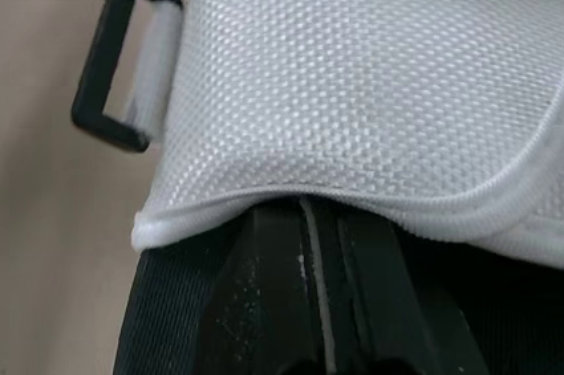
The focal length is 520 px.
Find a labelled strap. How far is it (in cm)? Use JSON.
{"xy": [159, 51], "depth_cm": 8.9}
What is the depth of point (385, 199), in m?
0.068
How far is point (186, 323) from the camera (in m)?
0.088
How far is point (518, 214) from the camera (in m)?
0.071
